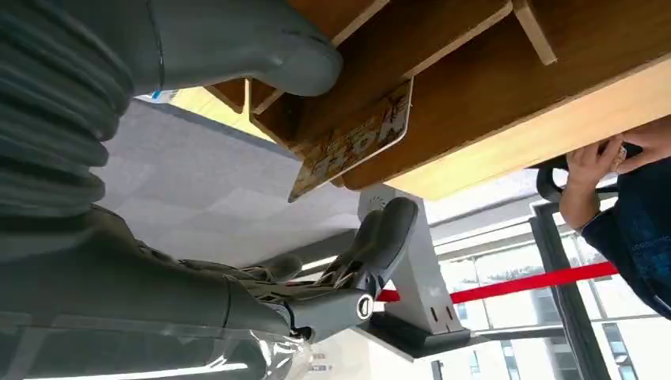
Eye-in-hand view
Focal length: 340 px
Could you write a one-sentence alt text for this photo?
A dark grey robot hand reaches toward a patterned card at a wooden compartment unit, with a person's hands at the right and bright windows behind.
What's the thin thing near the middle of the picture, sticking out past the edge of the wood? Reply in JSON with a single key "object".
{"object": "patterned card"}
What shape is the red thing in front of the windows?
A long, straight, narrow band
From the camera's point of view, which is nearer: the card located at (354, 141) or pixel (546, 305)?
The card located at (354, 141).
